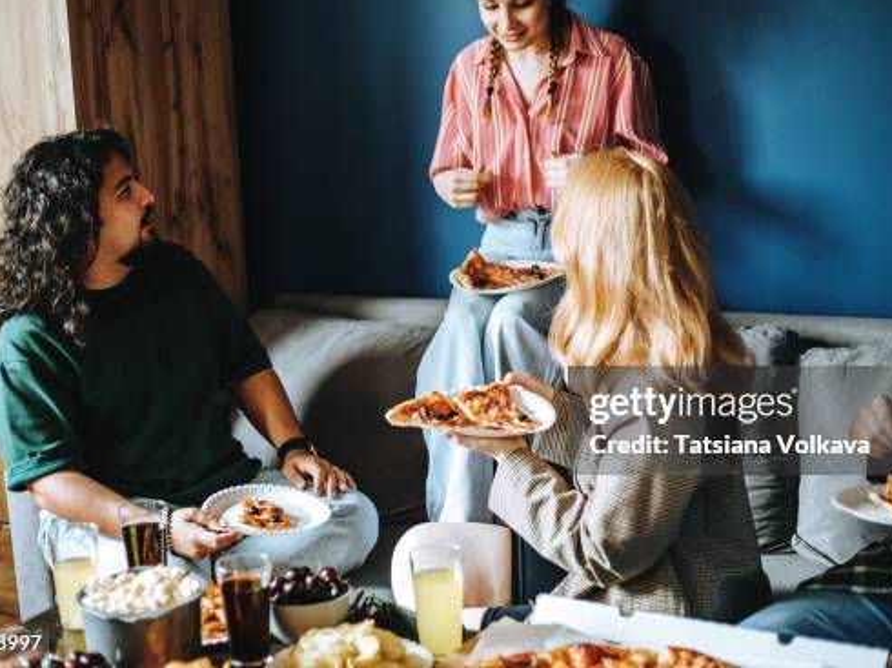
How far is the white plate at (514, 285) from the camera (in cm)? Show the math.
Endpoints: (449, 282), (561, 272)
Real size ≈ 25.3 cm
Apparent size = √((561 − 449)² + (282 − 272)²) = 112 px
Focal length ≈ 1140 px
Distance from the camera = focal length × real size / apparent size = 1140 × 25.3 / 112 = 257.5 cm
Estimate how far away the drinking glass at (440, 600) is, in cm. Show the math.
Endpoints: (434, 543), (443, 657)
Real size ≈ 15.7 cm
Apparent size = √((443 − 434)² + (657 − 543)²) = 114 px
Distance from the camera = focal length × real size / apparent size = 1140 × 15.7 / 114 = 157.0 cm
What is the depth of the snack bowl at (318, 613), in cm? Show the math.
Endpoints: (271, 626), (350, 608)
Real size ≈ 10.6 cm
Apparent size = √((350 − 271)² + (626 − 608)²) = 81 px
Distance from the camera = focal length × real size / apparent size = 1140 × 10.6 / 81 = 149.2 cm
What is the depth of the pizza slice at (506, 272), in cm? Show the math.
Endpoints: (464, 259), (558, 276)
Real size ≈ 22.1 cm
Apparent size = √((558 − 464)² + (276 − 259)²) = 96 px
Distance from the camera = focal length × real size / apparent size = 1140 × 22.1 / 96 = 262.4 cm
